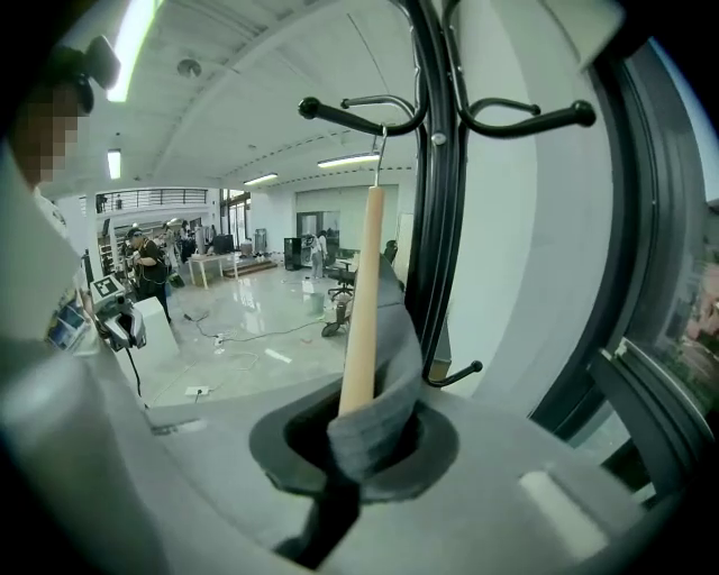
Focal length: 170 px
Q: Say whether the spot at 240,217 sits closer to the lens than the spot at 397,190 does. (Y/N)
A: N
Q: Find the real distance, not the image one, between the spot at 358,173 and the spot at 394,180. (in meters) Reply in plain English.
A: Around 0.96 m, point to point.
Q: Which is farther out, the spot at 490,347 or the spot at 358,173? Reply in plain English.
A: Looks like the spot at 358,173.
Q: How far away does the spot at 246,161 sit from the point where this was shot? (in meters) Reply in plain English.
A: That's 2.81 m.
